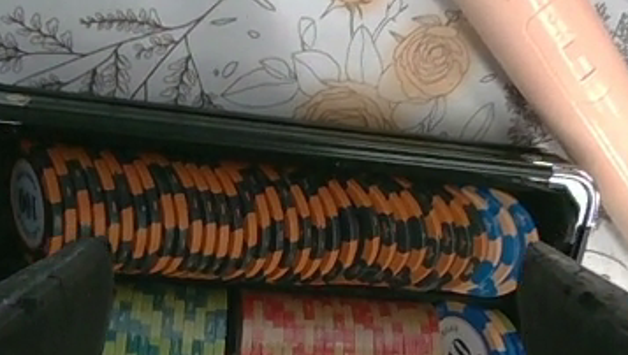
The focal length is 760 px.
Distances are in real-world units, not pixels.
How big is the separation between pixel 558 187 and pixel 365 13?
86 mm

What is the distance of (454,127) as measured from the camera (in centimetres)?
27.3

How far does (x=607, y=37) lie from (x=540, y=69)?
24 mm

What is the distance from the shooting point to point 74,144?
0.739 ft

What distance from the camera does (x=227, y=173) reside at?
0.230 m

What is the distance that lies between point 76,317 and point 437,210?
141mm

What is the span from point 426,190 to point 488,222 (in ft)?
0.075

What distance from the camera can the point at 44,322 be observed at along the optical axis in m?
0.113

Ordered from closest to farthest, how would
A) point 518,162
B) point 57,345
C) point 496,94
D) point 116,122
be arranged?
point 57,345, point 116,122, point 518,162, point 496,94

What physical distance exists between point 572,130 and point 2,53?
7.33 inches

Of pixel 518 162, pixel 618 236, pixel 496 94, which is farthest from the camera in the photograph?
pixel 618 236

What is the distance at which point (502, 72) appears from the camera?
0.268 metres

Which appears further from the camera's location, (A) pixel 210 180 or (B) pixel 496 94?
(B) pixel 496 94

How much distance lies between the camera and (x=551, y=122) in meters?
0.250

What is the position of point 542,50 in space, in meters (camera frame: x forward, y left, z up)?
(0.231, -0.070, 0.039)

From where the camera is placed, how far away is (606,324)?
0.101 meters

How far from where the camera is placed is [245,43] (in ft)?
0.823

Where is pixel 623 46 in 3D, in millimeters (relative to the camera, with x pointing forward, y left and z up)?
(272, -113, 48)

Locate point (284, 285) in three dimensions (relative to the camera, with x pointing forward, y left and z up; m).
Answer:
(0.253, 0.010, -0.036)

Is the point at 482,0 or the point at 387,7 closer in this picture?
the point at 482,0

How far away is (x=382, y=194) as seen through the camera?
241mm

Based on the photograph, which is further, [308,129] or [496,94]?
[496,94]

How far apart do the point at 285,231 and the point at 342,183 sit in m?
0.024
